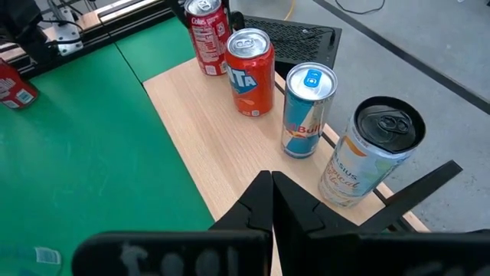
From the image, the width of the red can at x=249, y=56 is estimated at 6 cm.
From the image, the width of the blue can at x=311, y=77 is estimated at 5 cm.
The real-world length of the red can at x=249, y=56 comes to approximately 13 cm.
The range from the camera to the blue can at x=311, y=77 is 26 cm.
